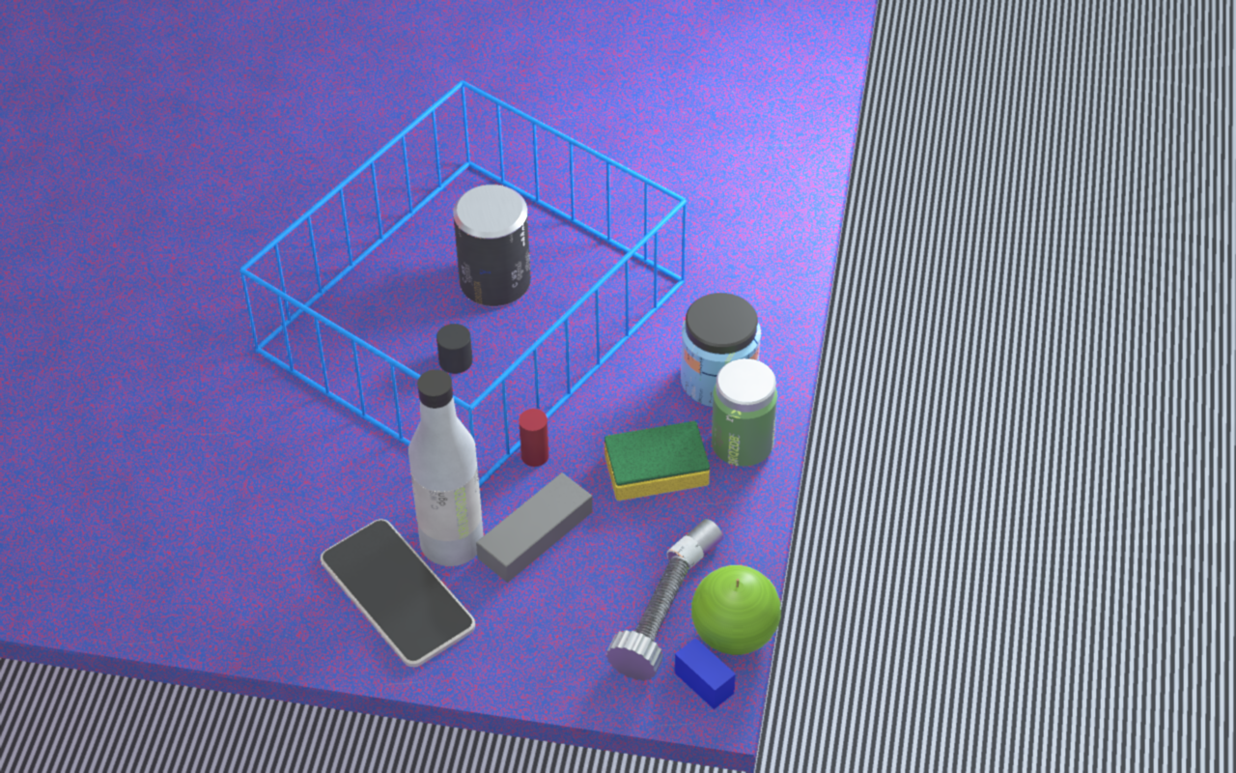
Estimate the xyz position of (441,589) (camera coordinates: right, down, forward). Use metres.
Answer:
(-0.162, 0.187, 2.066)

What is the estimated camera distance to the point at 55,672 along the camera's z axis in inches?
114.99

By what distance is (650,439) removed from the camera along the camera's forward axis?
7.053ft

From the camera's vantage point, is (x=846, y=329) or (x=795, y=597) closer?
(x=795, y=597)

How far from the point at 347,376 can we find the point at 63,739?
2.896ft

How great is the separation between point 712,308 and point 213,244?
0.555 meters

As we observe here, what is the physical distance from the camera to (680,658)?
6.521 ft

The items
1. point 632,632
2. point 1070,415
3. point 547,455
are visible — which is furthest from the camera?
point 1070,415

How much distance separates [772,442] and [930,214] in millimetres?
1360

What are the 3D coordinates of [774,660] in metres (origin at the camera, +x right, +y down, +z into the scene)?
(0.205, 0.357, 2.925)

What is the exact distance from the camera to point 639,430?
2.157 meters

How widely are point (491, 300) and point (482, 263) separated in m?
0.054

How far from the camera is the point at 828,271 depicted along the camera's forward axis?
232.9 centimetres

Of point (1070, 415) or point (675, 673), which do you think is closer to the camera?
point (675, 673)

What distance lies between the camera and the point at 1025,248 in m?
3.394

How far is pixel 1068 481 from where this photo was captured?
311.0 cm

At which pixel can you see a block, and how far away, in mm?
[534,527], 2087 mm

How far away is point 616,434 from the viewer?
2.154m

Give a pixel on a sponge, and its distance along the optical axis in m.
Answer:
(657,460), 2.133 m
